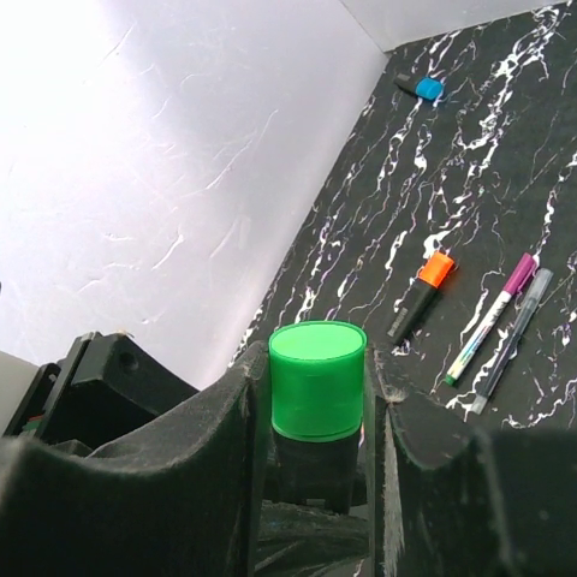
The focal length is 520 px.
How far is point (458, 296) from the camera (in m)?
0.524
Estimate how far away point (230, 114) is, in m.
0.715
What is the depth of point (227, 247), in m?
0.739
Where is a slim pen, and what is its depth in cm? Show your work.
Pixel: (541, 281)
Edge pixels: (476, 413), (547, 270)
Apparent span = √((547 - 476)² + (413 - 270)²) = 160 px
Actual span ≈ 14.2 cm
Distance = focal length · actual span / apparent span = 520 · 14.2 / 160 = 46.1 cm
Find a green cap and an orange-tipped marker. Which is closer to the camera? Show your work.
Green cap: at (317, 348), depth ≈ 13.9 cm
Orange-tipped marker: at (432, 275), depth ≈ 53.9 cm
Comparison: 13.9 < 53.9
Closer: green cap
